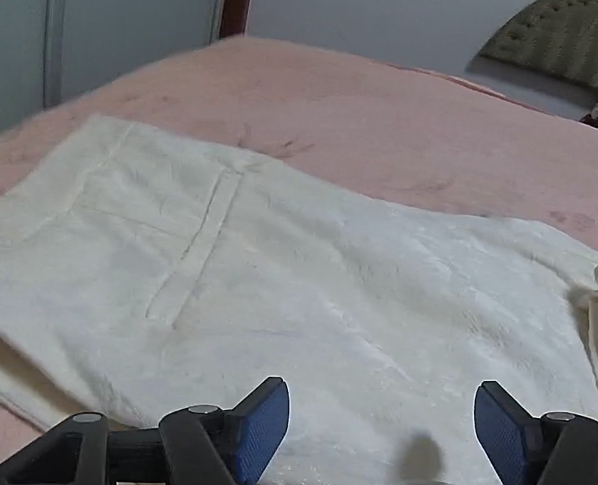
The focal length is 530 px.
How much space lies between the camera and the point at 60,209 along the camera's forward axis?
261mm

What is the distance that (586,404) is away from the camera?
204mm

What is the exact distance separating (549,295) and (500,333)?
62mm

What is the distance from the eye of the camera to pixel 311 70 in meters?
0.638

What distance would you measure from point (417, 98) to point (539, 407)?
0.491 meters

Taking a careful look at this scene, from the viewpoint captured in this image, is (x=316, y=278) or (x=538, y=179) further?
(x=538, y=179)

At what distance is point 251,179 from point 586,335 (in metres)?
0.208

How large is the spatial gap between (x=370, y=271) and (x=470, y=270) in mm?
60

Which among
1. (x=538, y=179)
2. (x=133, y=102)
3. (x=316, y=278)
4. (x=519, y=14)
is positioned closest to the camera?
(x=316, y=278)

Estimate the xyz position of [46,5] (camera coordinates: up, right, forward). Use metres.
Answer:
(0.397, -0.442, 0.761)

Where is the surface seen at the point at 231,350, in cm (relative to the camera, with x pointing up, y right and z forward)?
(-4.1, -2.7, 20.3)

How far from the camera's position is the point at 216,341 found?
0.675 ft

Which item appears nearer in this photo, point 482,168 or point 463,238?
point 463,238

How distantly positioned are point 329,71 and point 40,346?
552mm

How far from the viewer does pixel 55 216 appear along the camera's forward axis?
25.5 cm

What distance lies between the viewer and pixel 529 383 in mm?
213

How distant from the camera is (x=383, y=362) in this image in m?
0.213

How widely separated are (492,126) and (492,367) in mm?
448

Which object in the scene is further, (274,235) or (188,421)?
(274,235)

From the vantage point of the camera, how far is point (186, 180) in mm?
295

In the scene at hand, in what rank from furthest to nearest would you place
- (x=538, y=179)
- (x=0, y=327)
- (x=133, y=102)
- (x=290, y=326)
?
(x=538, y=179), (x=133, y=102), (x=290, y=326), (x=0, y=327)

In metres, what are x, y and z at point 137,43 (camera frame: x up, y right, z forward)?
(0.462, -0.392, 1.142)

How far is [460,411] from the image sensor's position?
0.637 feet
